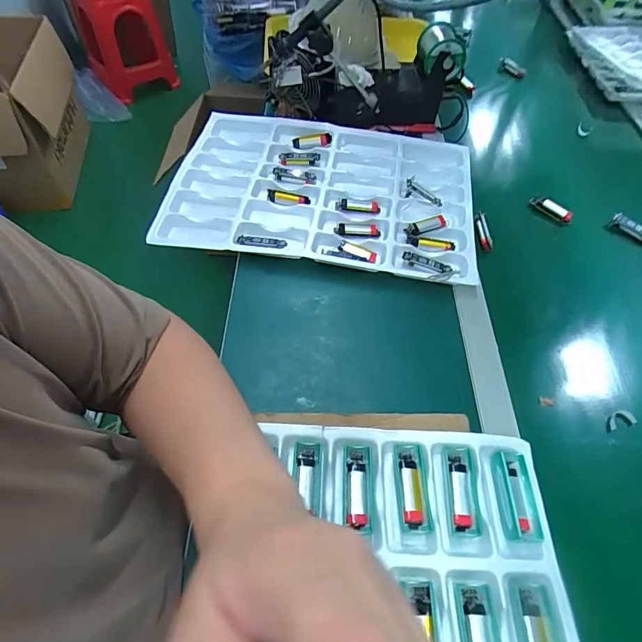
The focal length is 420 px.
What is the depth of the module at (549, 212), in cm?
68.7
